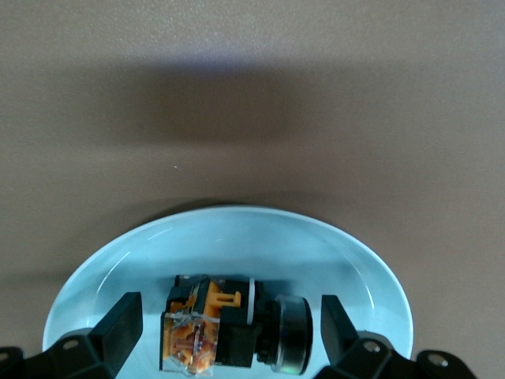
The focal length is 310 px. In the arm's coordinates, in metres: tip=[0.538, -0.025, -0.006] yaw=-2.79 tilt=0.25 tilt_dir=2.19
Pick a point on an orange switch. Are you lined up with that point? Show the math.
Orange switch: at (225, 332)
Where the gripper would land: (234, 301)
Gap right in the picture ≈ -0.004 m
Gap up in the picture ≈ 0.011 m (measured in the arm's xy plane; from this camera angle, the point appears below the landing spot)
Picture right, in the arm's axes = (cos(yaw), sin(yaw)) = (cos(-2.79), sin(-2.79)) = (-0.939, -0.344)
Picture up, in the arm's axes = (-sin(yaw), cos(yaw)) = (0.344, -0.939)
Move = gap right × picture right + gap up × picture up = -0.004 × (-0.939, -0.344) + 0.011 × (0.344, -0.939) = (0.008, -0.009) m
Goal = tip + move = (0.538, -0.025) + (0.008, -0.009) = (0.546, -0.034) m
Length of the move = √(0.008² + (-0.009)²) = 0.012 m
Lined up (within 0.02 m)? 0.012 < 0.02, so yes
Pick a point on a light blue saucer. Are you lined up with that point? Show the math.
Light blue saucer: at (237, 245)
Where the gripper would land: (234, 301)
Gap right in the picture ≈ 0.003 m
Gap up in the picture ≈ 0.036 m
Picture right, in the arm's axes = (cos(yaw), sin(yaw)) = (cos(-2.79), sin(-2.79)) = (-0.939, -0.344)
Picture up, in the arm's axes = (-sin(yaw), cos(yaw)) = (0.344, -0.939)
Move = gap right × picture right + gap up × picture up = 0.003 × (-0.939, -0.344) + 0.036 × (0.344, -0.939) = (0.010, -0.035) m
Goal = tip + move = (0.538, -0.025) + (0.010, -0.035) = (0.548, -0.060) m
Length of the move = √(0.010² + (-0.035)²) = 0.036 m
Lined up (within 0.02 m)? 0.036 ≥ 0.02, so no
